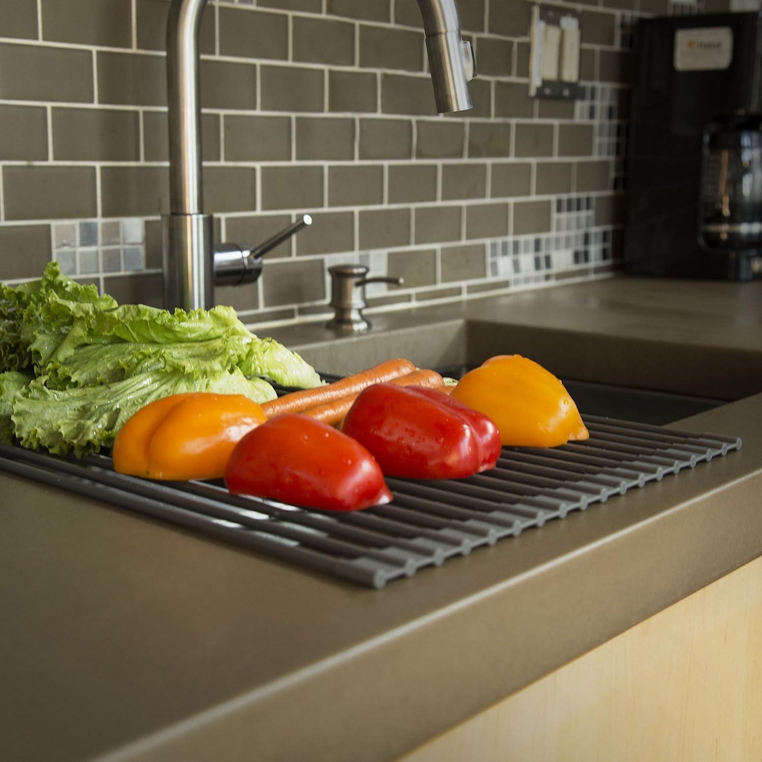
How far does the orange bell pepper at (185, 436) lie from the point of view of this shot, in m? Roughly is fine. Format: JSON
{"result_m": 1.0}
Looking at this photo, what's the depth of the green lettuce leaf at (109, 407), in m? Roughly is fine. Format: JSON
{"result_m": 1.1}
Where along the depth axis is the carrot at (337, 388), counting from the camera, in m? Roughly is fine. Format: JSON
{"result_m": 1.2}
